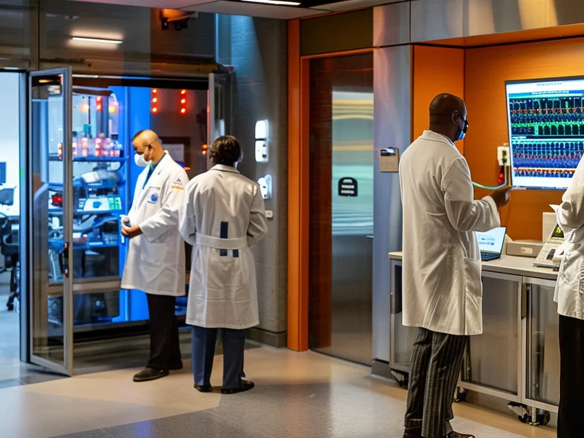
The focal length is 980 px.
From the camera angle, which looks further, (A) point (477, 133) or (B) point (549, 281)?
(A) point (477, 133)

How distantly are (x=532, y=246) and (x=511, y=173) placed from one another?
53 cm

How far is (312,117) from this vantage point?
22.3ft

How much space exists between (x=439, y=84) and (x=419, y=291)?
194cm

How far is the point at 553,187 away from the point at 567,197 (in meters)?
1.51

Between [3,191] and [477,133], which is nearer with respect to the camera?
[477,133]

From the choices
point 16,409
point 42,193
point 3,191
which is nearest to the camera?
point 16,409

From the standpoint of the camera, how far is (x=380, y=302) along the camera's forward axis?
246 inches

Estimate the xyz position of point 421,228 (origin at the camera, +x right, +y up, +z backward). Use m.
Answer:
(0.59, -0.04, -4.54)

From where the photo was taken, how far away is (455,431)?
4.94 metres

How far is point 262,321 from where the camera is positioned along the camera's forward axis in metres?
7.17

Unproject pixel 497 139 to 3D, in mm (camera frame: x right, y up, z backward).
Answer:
(1266, 488, -6090)

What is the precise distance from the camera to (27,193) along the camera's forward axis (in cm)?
649

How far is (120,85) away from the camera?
679 centimetres

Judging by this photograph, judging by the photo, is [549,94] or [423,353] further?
[549,94]

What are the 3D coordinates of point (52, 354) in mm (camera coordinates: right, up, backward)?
(-1560, -881, -6364)

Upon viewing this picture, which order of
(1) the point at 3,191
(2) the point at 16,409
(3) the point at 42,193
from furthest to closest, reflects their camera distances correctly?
1. (1) the point at 3,191
2. (3) the point at 42,193
3. (2) the point at 16,409

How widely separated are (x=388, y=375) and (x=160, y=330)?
4.75ft

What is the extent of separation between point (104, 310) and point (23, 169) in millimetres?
1302

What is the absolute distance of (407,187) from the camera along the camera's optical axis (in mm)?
4644

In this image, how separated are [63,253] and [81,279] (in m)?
0.87

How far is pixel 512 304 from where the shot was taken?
16.8 ft

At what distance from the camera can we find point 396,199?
6.10 metres
